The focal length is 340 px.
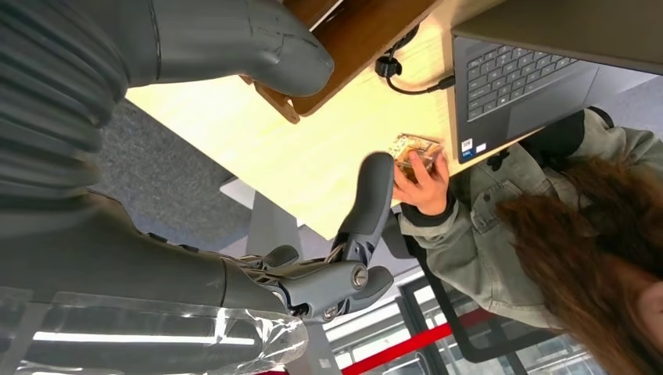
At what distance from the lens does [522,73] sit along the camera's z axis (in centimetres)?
42.8

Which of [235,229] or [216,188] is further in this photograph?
[235,229]

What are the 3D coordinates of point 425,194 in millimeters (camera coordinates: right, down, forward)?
(157, 5, 554)

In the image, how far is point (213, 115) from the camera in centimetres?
36.6

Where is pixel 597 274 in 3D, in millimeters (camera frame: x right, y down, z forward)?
(470, 145, 585)

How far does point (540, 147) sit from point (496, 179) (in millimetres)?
130

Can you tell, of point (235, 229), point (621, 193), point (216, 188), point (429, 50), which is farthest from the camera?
point (235, 229)

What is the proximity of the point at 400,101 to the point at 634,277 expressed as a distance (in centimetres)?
51.3

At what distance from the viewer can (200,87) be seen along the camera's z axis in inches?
13.18

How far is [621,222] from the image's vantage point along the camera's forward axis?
0.62 m

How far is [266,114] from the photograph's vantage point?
15.27 inches

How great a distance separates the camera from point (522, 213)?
0.68 m

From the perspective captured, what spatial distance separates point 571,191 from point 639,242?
144 mm

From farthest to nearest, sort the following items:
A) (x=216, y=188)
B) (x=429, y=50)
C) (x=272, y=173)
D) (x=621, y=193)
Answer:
(x=216, y=188)
(x=621, y=193)
(x=272, y=173)
(x=429, y=50)

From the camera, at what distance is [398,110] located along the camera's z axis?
1.451 feet

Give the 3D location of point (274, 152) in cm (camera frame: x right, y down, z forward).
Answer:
(-7.3, -5.2, 44.2)

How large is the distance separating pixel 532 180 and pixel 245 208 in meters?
1.57

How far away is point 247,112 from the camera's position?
1.237 feet

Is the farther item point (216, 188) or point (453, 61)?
point (216, 188)

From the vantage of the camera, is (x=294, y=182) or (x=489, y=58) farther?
(x=294, y=182)

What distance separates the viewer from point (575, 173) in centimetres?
71.0

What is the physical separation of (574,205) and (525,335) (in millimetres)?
528

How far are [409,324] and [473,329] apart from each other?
3.50m
